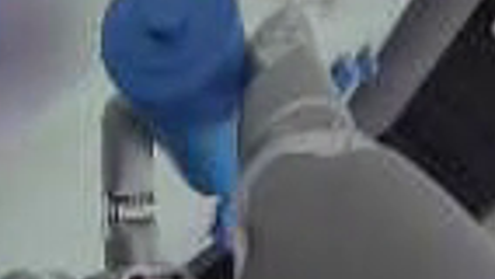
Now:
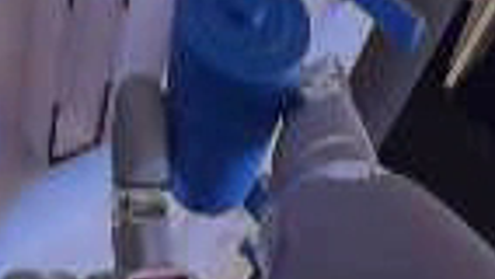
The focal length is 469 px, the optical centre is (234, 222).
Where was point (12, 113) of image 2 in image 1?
out of view
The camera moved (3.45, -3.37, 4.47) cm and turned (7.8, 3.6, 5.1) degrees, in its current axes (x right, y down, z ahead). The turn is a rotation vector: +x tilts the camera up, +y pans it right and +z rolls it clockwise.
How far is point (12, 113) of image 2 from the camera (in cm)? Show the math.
Match in image 1: out of view, so can't triangulate
Depth by eye ≈ 11.5 cm
